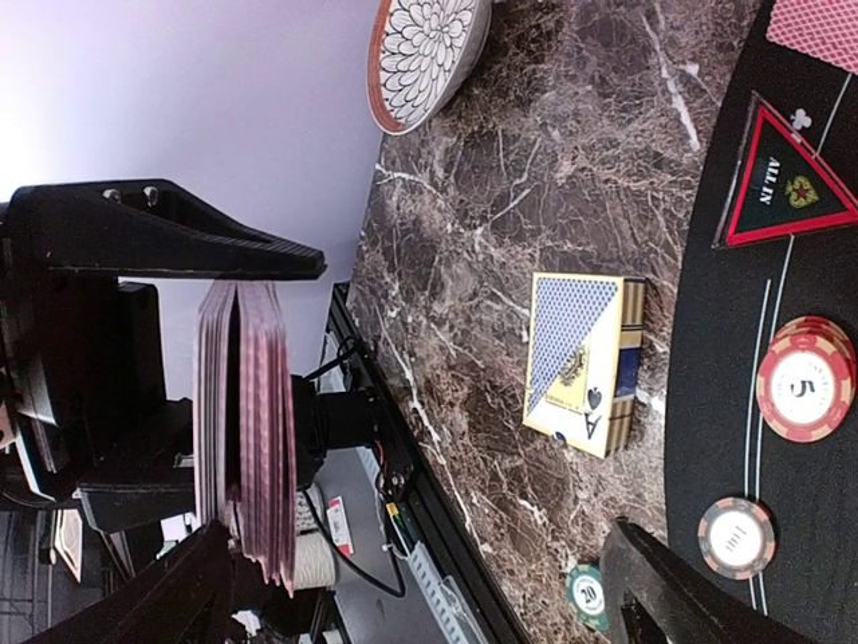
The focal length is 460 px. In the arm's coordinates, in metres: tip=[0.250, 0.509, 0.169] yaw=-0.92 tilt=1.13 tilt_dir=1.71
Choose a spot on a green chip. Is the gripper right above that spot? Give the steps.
Green chip: pixel (585, 593)
Going straight down, the gripper lands at: (724, 441)
Offset right in the picture ≈ -0.070 m
Offset up in the picture ≈ -0.105 m
Picture right, in the arm's axes = (cos(yaw), sin(yaw)) = (cos(-0.92), sin(-0.92)) = (0.606, -0.796)
Picture up, in the arm's axes = (-sin(yaw), cos(yaw)) = (0.796, 0.606)
Move = offset right * picture right + offset up * picture up = -0.070 * (0.606, -0.796) + (-0.105) * (0.796, 0.606) = (-0.126, -0.008) m
New position = tip + move = (0.250, 0.509) + (-0.126, -0.008) = (0.124, 0.501) m
Distance to move = sqrt((-0.126)^2 + (-0.008)^2) = 0.126 m
Lined up (within 0.02 m)? 0.126 >= 0.02, so no
